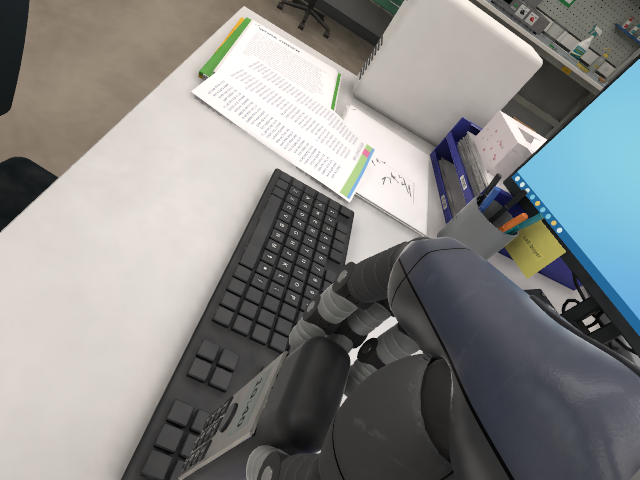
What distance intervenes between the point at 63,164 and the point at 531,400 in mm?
1576

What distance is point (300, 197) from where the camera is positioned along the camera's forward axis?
1.917 feet

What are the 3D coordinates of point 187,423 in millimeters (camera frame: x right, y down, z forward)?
(-102, 142, 321)

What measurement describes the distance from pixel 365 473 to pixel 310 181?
1.879 feet

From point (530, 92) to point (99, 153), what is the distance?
4.45 m

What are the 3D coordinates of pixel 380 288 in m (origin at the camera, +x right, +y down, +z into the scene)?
(0.023, 0.018, 0.158)

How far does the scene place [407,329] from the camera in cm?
12.1

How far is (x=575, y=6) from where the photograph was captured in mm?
3516

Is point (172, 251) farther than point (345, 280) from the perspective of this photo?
Yes

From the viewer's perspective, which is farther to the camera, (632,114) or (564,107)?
(564,107)

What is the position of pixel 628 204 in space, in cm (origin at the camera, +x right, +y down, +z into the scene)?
(42.9, -4.9, 57.9)

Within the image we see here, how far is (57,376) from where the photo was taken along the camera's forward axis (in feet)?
1.04

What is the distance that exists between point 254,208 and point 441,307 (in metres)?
0.46

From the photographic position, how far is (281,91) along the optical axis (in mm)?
746

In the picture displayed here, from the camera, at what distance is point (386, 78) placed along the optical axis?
90.1 cm

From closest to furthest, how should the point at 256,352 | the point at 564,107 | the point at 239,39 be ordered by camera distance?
the point at 256,352 → the point at 239,39 → the point at 564,107

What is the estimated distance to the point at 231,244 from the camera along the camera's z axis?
48.8 centimetres

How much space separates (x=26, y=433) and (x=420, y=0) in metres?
0.87

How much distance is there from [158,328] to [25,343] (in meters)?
0.10

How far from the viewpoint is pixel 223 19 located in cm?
266.4

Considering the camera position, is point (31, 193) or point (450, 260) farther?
point (31, 193)

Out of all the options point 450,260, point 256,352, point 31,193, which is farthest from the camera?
point 31,193

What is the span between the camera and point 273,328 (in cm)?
42.3
